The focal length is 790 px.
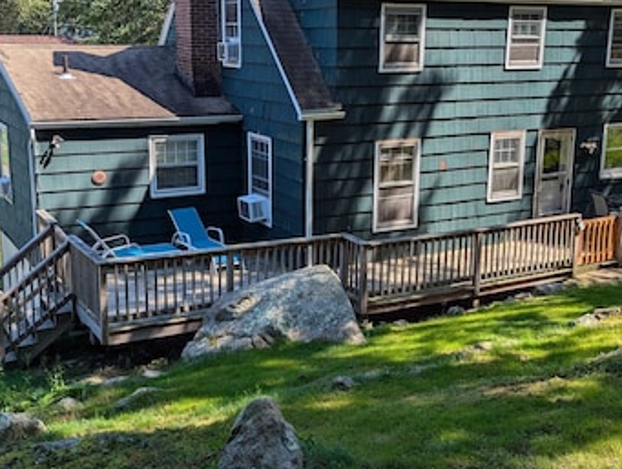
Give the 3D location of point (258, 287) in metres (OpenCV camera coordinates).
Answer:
(-0.80, 0.79, 11.98)

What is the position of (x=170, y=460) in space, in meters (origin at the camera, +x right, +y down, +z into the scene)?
(-1.21, 1.95, 6.93)

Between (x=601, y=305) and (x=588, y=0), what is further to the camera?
(x=588, y=0)

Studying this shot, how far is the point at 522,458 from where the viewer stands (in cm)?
585

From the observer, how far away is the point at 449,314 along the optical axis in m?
13.5

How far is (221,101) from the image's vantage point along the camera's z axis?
624 inches

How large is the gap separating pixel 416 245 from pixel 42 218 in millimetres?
6507

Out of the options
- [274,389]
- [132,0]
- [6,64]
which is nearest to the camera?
[274,389]

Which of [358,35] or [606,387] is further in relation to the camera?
[358,35]

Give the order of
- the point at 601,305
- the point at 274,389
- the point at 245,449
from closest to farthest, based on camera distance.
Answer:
the point at 245,449 < the point at 274,389 < the point at 601,305

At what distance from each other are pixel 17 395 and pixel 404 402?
6.02m

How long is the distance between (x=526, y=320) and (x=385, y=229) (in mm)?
3812

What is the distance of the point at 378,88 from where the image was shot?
14229mm

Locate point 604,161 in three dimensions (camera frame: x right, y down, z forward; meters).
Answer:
(6.44, -1.61, 17.37)

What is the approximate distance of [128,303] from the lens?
1179cm

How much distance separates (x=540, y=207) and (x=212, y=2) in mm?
8094

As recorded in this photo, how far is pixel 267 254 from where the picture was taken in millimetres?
12925

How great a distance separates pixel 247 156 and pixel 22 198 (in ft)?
14.7

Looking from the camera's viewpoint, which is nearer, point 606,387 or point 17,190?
point 606,387

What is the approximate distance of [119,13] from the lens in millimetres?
33579

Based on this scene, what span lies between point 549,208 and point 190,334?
864cm

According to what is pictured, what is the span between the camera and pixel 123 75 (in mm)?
15658

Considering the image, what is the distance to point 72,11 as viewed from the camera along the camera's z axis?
38.3 metres
